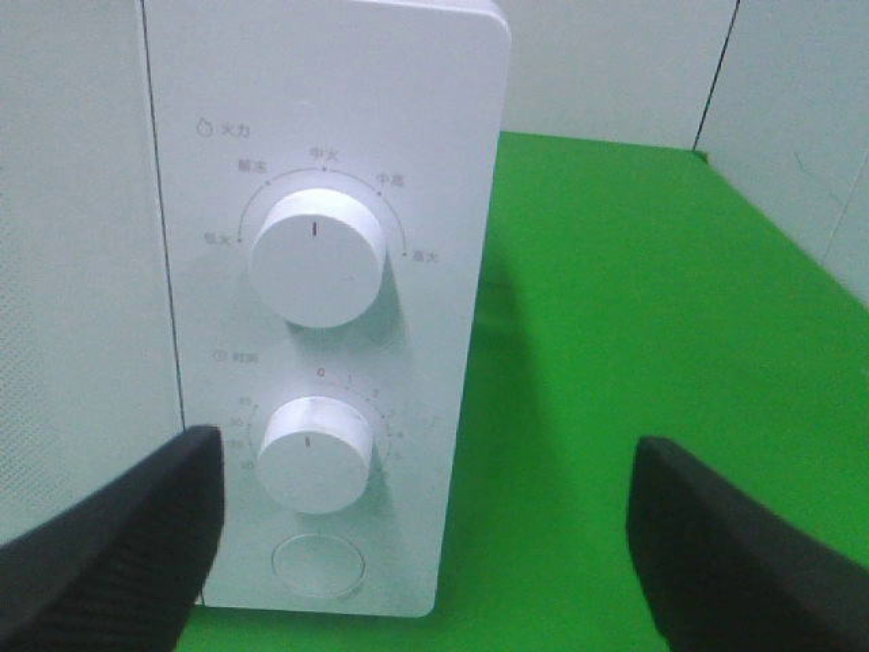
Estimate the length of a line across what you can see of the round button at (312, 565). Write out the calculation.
True span ≈ 3.5 cm
Endpoints: (271, 562), (364, 570)
Apparent span = sqrt((364 - 271)^2 + (570 - 562)^2) = 93 px
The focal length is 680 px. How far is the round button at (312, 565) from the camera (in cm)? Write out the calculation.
Depth = focal length * true span / apparent span = 680 * 3.5 / 93 = 25.6 cm
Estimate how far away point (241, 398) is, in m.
0.22
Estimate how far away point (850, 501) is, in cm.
37.9
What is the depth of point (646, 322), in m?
0.53
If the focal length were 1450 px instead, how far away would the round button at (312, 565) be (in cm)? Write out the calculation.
Depth = focal length * true span / apparent span = 1450 * 3.5 / 93 = 54.6 cm
